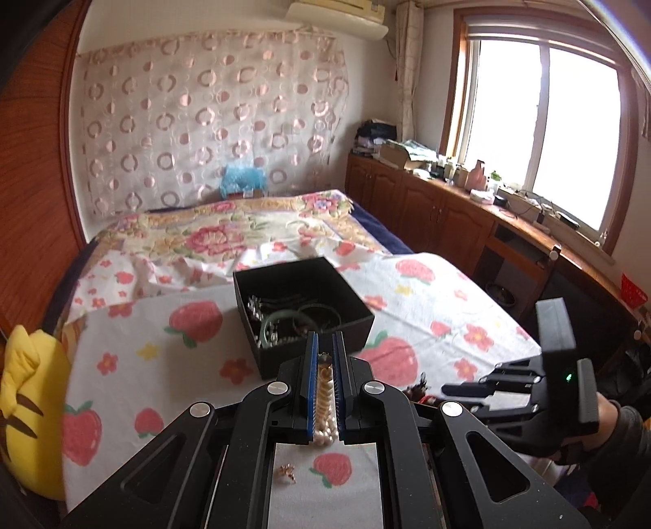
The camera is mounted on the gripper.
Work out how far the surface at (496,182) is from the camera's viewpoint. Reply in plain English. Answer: About 1.29 meters.
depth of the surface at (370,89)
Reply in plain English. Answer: Close to 1.84 meters.
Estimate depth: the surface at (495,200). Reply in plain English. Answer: It's roughly 1.28 meters from the lens.
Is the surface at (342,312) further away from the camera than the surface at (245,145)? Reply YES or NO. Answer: NO
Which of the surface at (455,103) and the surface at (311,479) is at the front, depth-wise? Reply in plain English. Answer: It's the surface at (311,479).
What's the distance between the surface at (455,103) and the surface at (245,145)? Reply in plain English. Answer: About 1.74 meters, straight-line.
